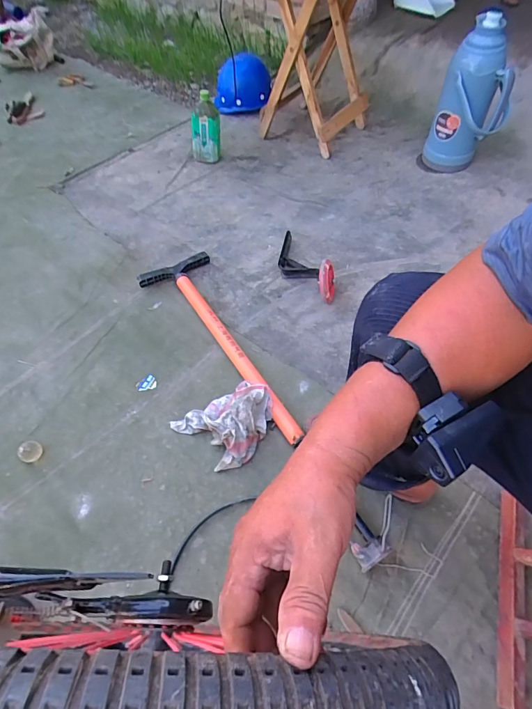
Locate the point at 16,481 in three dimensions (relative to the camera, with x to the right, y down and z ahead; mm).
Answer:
(-479, 244, 754)

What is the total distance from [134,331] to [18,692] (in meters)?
0.867

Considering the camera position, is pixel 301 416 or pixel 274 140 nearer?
pixel 301 416

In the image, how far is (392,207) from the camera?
1.204 meters

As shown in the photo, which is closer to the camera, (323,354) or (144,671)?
(144,671)

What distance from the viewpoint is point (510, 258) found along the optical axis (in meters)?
0.274

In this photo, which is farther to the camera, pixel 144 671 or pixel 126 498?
pixel 126 498

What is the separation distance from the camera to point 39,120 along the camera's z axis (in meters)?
1.570

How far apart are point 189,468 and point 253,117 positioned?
130.9 cm

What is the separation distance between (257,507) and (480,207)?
4.140 ft

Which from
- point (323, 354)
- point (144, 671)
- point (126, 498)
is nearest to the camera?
point (144, 671)

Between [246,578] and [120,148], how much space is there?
161.5cm

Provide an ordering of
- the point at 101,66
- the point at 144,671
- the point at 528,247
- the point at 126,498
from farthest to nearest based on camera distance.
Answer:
the point at 101,66
the point at 126,498
the point at 528,247
the point at 144,671

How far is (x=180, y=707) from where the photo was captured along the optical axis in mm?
159

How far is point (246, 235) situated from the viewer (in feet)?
3.853

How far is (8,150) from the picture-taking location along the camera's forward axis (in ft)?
4.723

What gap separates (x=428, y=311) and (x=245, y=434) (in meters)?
0.514

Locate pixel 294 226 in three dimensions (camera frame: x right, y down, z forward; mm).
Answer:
(87, -385, 1186)

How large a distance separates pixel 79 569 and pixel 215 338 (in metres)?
0.516

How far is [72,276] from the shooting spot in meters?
1.085

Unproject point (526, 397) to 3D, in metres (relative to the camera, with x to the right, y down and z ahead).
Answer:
(0.229, 0.038, 0.347)

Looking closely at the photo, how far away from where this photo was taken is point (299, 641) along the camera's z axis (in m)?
0.192

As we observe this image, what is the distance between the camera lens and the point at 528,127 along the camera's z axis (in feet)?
4.206
